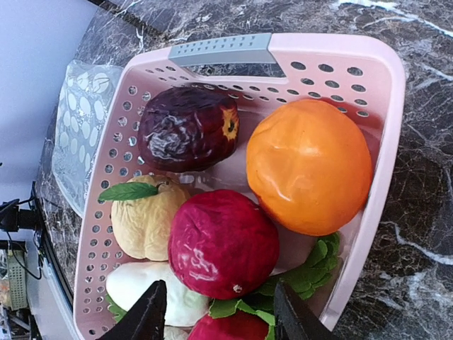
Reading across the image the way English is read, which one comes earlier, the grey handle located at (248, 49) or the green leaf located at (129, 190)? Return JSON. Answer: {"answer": "the green leaf"}
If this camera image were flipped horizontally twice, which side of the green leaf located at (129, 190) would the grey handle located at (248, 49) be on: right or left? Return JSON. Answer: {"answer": "right"}
